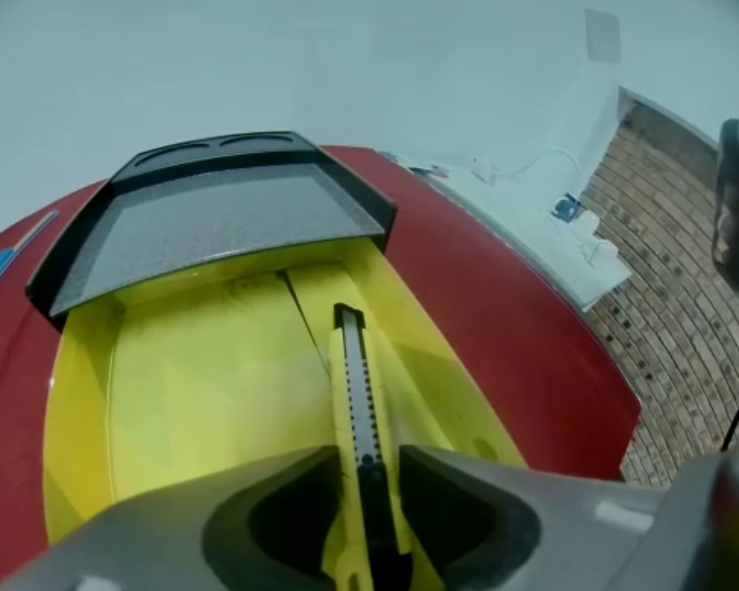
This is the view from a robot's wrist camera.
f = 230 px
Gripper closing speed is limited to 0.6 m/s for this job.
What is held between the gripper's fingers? a yellow and black utility knife
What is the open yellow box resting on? The yellow box is on the red table.
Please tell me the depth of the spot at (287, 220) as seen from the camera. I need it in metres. 0.156 m
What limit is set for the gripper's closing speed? The closing speed is limited to 0.6 m/s.
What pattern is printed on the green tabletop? The tabletop is not green; it is plain red.
